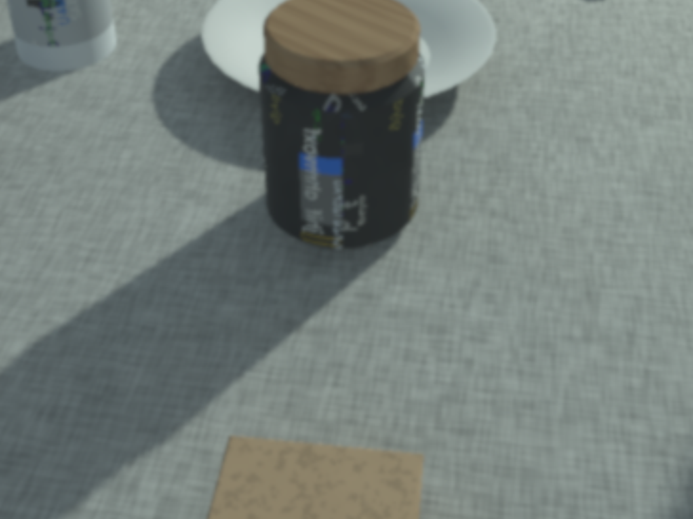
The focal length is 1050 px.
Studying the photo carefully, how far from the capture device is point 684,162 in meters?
0.502

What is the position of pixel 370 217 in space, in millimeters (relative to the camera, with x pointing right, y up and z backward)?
(10, 17, -438)

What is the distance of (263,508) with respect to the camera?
0.316 m

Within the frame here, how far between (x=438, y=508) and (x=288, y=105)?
0.526ft

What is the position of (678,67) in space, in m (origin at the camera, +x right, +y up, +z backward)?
(0.183, 0.106, -0.568)

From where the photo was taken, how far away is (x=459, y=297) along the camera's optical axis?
1.419ft

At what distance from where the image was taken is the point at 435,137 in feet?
1.698

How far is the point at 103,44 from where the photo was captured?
1.865 feet

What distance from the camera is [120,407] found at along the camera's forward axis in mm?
390

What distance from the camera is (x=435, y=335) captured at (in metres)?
0.416

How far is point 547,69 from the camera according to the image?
566 millimetres
